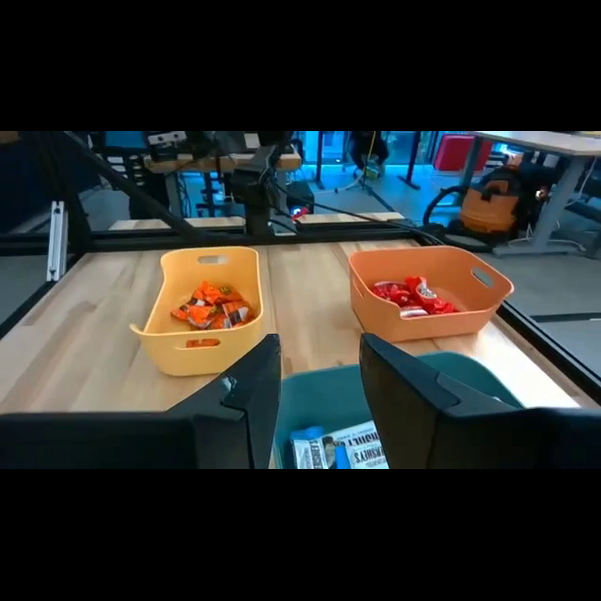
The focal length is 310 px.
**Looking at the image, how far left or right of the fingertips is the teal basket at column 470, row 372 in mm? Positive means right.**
150

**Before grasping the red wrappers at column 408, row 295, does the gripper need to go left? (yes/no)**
no

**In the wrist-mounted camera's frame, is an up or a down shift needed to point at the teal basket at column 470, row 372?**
down

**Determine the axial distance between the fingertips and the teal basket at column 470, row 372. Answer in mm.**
148

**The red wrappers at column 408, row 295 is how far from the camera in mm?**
466

